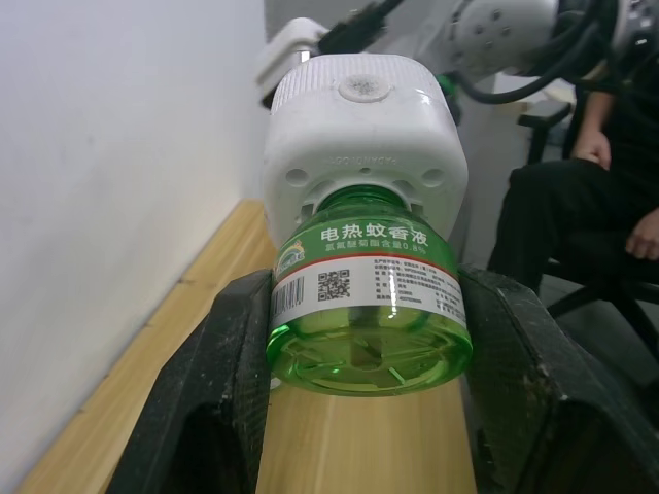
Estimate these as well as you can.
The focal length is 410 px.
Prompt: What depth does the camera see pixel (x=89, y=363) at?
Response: Around 358 mm.

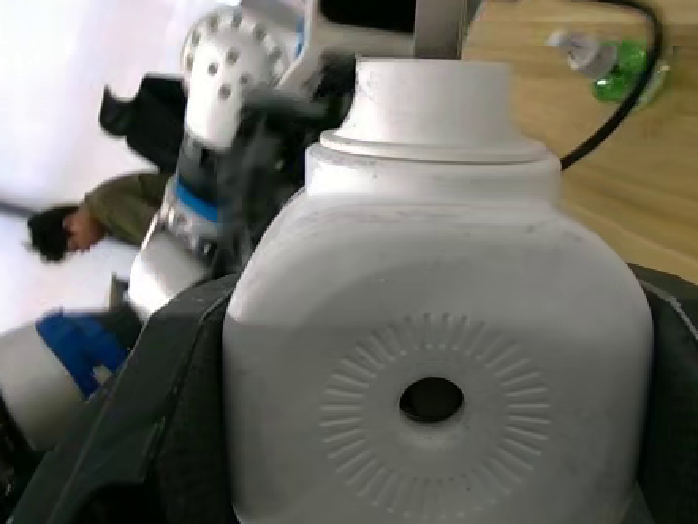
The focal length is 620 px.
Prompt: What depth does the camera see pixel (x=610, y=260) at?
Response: Around 79 mm.

